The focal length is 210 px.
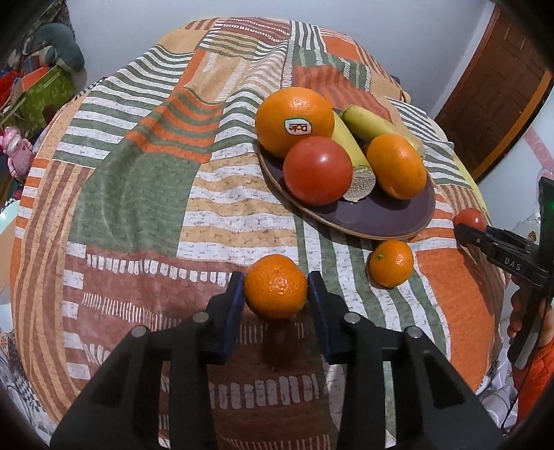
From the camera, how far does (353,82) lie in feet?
1.187

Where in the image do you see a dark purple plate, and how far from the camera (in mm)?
[387,214], 174 mm

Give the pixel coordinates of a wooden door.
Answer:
(501, 93)

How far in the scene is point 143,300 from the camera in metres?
0.109

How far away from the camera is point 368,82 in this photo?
1.261 feet

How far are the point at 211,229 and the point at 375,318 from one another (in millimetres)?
126

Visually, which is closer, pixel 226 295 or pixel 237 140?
pixel 226 295

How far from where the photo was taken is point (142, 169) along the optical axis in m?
0.153

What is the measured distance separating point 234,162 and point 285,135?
5.4 centimetres

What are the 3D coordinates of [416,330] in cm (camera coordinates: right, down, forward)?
(5.3, 4.1, 6.1)

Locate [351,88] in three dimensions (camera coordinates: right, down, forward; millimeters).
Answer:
(138, -251, 322)

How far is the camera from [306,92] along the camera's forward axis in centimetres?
14.4

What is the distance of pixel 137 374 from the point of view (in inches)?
1.67

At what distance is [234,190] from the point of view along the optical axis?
0.162m

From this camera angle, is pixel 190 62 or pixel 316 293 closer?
pixel 316 293

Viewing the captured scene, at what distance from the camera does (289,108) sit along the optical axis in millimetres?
137

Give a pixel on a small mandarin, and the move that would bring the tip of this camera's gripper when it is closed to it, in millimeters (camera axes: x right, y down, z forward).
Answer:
(275, 287), offset (-1, -3, -29)

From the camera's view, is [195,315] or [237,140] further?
[237,140]

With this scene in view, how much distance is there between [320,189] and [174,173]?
0.120m

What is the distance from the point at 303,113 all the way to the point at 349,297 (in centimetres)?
13.2

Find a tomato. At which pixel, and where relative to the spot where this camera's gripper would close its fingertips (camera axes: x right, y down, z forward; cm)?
(316, 170), offset (2.4, -6.7, -0.3)
